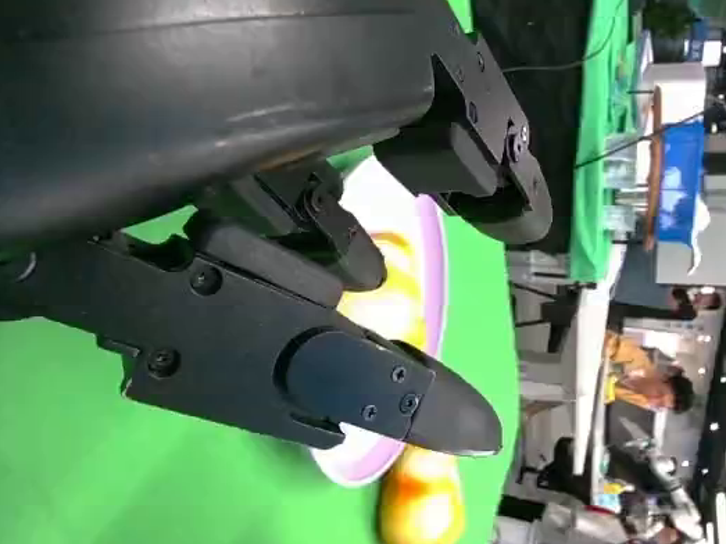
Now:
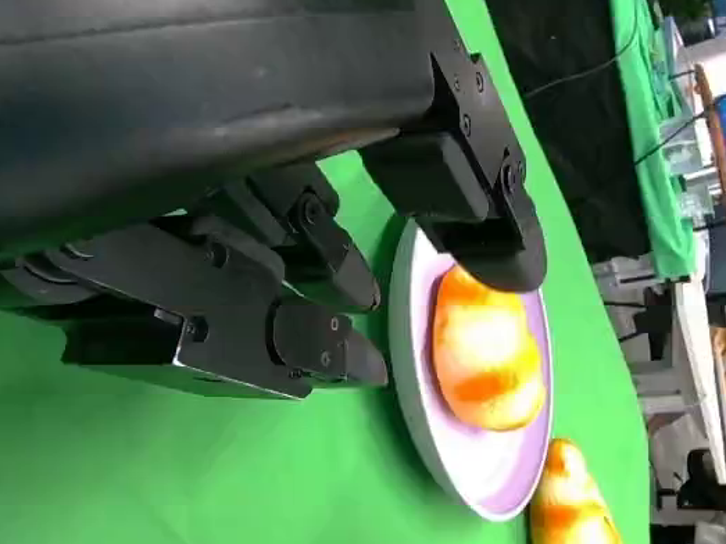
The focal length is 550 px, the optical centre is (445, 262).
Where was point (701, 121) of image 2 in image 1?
[645, 143]
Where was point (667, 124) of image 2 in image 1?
[613, 137]
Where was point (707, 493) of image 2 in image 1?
[564, 477]
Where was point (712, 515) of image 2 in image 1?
[563, 497]
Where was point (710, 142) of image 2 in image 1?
[648, 164]
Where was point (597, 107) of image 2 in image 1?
[554, 104]
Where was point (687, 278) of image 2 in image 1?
[594, 285]
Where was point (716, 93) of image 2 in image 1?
[666, 121]
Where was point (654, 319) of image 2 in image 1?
[559, 313]
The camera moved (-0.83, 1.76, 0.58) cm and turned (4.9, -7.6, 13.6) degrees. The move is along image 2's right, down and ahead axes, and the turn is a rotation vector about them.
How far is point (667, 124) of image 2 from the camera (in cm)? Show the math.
Same point in image 1: (613, 137)
Lens distortion: small
With the camera's turn undone = (613, 137) rotated by (-4.9, 7.6, -13.6) degrees = (662, 135)
Parallax in y = 135 − 124 = 11 px
Pixels from centre = 135 − 262 = -127 px
Depth = (focal length × move down − pixels from centre × move ahead) / parallax = (550 × 1.76 − (-127) × 0.58) / 11 = (968 − (-73.66)) / 11 = 1041.66 / 11 = 94.7 cm
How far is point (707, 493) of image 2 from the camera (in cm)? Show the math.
Same point in image 1: (564, 477)
Lens distortion: small
With the camera's turn undone = (564, 477) rotated by (-4.9, 7.6, -13.6) degrees = (707, 498)
Parallax in y = 498 − 493 = 5 px, too small to triangulate
Depth by eye ≈ 279.4 cm
